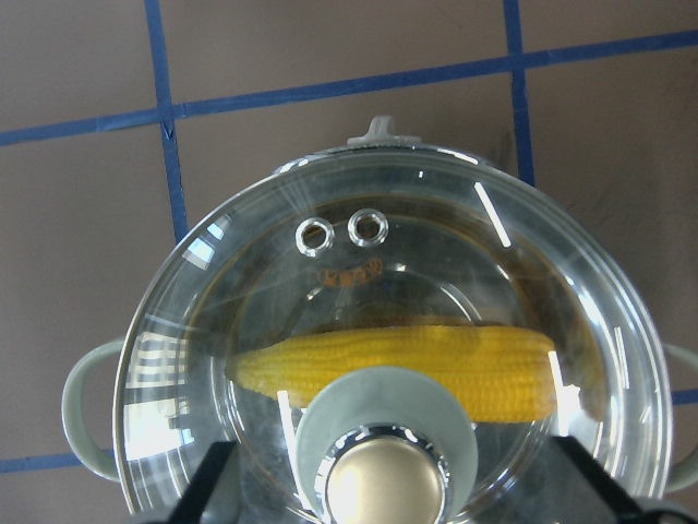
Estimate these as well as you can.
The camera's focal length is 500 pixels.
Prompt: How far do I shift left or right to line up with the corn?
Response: Lining my fingers up with the corn takes a sideways move of 5.9 centimeters to the right.

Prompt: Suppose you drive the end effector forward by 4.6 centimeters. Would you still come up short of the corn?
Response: Yes.

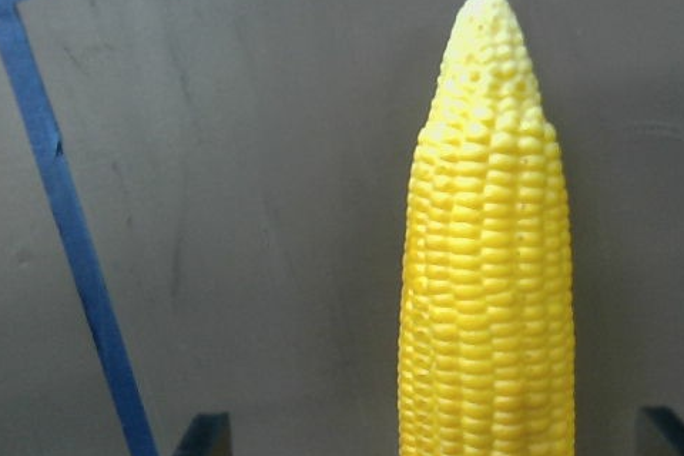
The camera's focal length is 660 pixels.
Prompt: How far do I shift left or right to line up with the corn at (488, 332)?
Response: Lining my fingers up with the corn takes a sideways move of 1.5 centimeters to the right.

